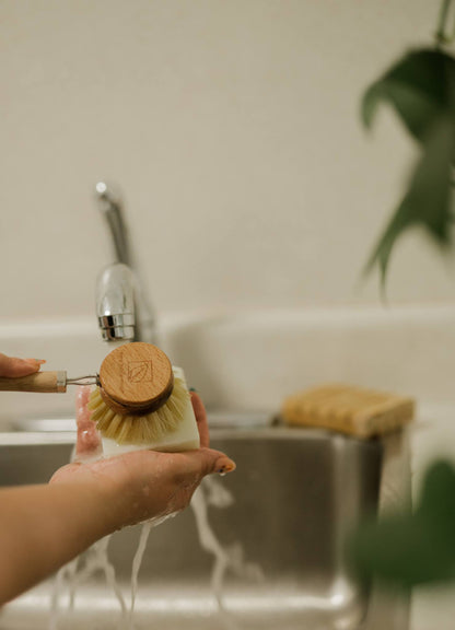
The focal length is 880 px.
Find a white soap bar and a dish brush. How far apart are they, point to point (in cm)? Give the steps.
White soap bar: at (167, 440), depth ≈ 64.5 cm
Dish brush: at (142, 403), depth ≈ 61.3 cm
Offset in the image plane ≈ 3.4 cm
Depth offset = 64.5 - 61.3 = 3.2 cm
Distance = √(offset in the image plane² + depth offset²) = √(3.4² + 3.2²) = 4.7 cm
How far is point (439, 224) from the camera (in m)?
0.339
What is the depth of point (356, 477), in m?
0.923
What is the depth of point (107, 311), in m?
0.662
